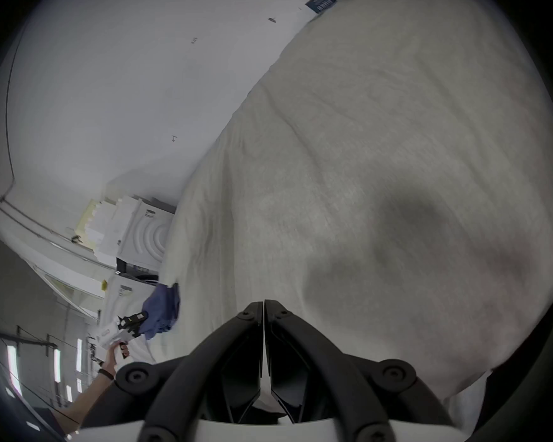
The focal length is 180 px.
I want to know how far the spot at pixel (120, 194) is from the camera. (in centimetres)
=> 123.8
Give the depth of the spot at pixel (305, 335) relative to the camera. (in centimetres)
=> 6.5
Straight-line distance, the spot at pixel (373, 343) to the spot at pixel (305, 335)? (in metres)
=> 0.074
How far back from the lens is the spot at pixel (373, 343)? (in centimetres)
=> 9.6
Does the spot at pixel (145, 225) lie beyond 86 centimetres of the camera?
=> yes
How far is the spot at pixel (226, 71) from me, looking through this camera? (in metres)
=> 0.775
